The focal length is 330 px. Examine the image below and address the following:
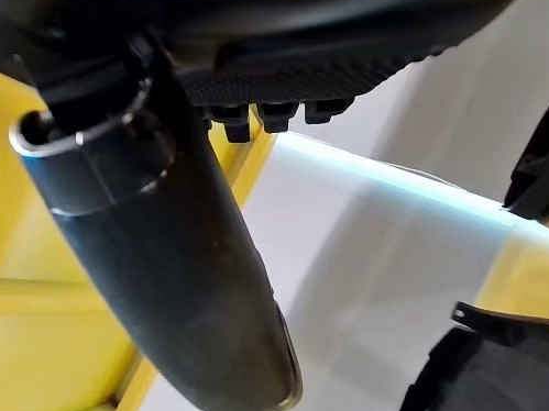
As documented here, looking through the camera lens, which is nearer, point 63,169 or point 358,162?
point 63,169

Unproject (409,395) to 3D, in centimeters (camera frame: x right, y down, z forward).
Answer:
(14.0, 19.8, 34.8)

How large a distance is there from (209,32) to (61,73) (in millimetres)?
23

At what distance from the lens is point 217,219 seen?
6.7cm

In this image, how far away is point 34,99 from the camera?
0.614ft

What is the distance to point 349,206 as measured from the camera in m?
0.769

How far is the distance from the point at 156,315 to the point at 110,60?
51 millimetres

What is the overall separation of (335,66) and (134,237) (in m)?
0.047

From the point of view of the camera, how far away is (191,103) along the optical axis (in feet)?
0.199

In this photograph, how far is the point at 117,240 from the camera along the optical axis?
2.35 inches

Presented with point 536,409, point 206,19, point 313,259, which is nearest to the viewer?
point 206,19

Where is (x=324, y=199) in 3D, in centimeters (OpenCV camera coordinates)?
(11.4, -1.3, 78.8)

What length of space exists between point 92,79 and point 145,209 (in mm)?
22

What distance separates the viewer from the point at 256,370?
91mm

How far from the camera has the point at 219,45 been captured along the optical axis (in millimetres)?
52

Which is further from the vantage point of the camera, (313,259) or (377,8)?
(313,259)

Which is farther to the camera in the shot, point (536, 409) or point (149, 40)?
point (536, 409)

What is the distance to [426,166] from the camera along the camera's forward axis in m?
0.768

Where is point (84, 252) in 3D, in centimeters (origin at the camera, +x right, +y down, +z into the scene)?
(-3.7, 0.9, 6.2)

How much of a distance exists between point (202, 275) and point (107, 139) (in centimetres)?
3.3

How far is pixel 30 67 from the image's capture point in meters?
0.048

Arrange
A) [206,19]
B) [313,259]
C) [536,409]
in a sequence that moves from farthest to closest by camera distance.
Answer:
[313,259] > [536,409] > [206,19]

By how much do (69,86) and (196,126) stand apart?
0.021 m
